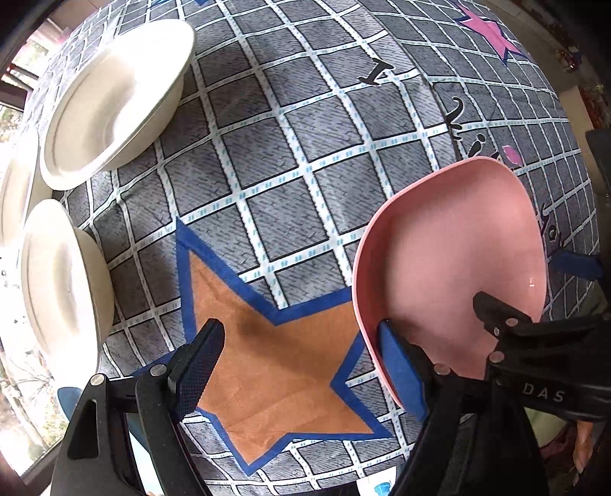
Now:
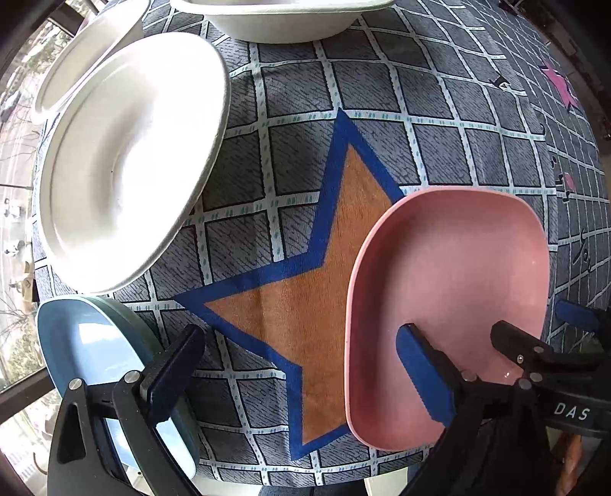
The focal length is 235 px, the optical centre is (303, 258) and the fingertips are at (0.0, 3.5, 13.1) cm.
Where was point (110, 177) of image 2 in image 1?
[69, 296]
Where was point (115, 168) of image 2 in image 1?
[70, 288]
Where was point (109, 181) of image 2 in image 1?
[69, 298]
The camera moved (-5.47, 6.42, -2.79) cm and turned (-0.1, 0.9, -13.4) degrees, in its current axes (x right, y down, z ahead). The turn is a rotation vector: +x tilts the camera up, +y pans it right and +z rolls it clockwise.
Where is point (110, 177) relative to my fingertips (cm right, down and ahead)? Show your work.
In image 1: (69, 296)
Lens distortion: too large to triangulate
Depth ≈ 14.5 cm
Right of the camera ≈ -17.1 cm
Down from the camera ≈ -7.1 cm
Offset = (right, down, depth) - fingertips = (-17.1, -7.1, 14.5) - (0.0, 3.5, 13.1) = (-17.1, -10.6, 1.4) cm
Is that point where the fingertips would close? no
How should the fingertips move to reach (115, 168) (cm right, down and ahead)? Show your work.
In image 1: (70, 288)
Lens distortion: too large to triangulate
Depth ≈ 14.5 cm
Right of the camera ≈ -16.5 cm
Down from the camera ≈ -7.9 cm
Offset = (right, down, depth) - fingertips = (-16.5, -7.9, 14.5) - (0.0, 3.5, 13.1) = (-16.5, -11.4, 1.4) cm
Is that point where the fingertips would close? no
